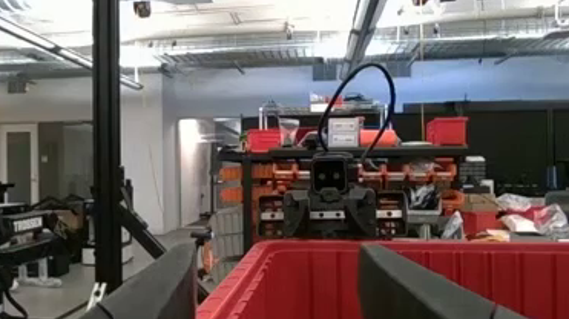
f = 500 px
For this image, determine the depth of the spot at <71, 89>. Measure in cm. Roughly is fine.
About 517 centimeters.
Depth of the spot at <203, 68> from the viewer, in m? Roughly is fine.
Estimated at 5.31 meters.
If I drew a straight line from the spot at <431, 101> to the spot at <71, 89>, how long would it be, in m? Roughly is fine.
Close to 3.71 meters.
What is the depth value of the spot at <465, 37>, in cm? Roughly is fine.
It's roughly 472 centimeters from the lens.
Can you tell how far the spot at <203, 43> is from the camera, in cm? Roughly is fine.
483 centimeters from the camera.
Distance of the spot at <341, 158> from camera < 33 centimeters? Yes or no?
no
